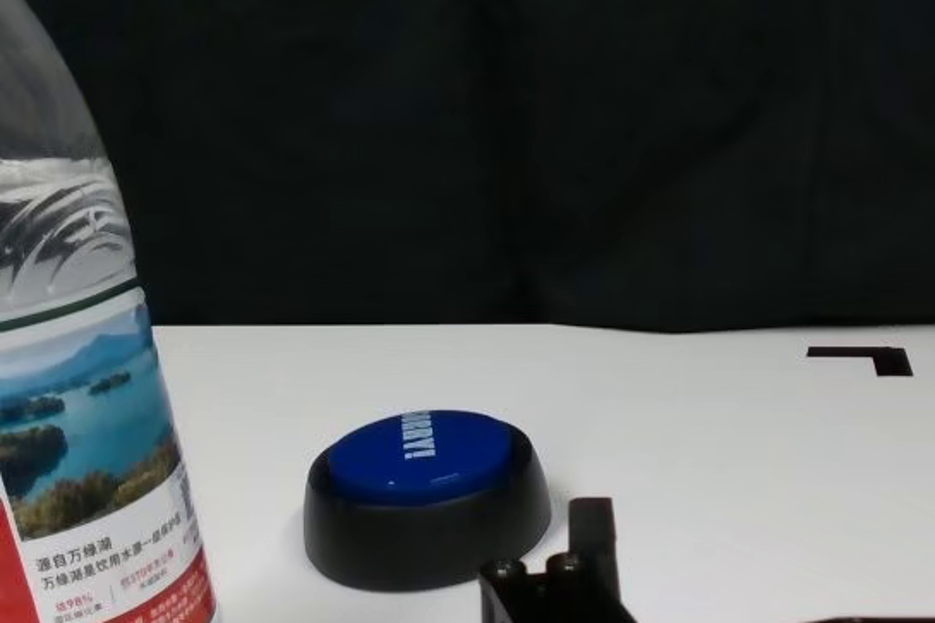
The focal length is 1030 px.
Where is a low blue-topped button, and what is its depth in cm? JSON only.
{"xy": [424, 496], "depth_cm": 33.6}
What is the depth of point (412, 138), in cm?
58.2
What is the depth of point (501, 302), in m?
0.626
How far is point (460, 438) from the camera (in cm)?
36.6
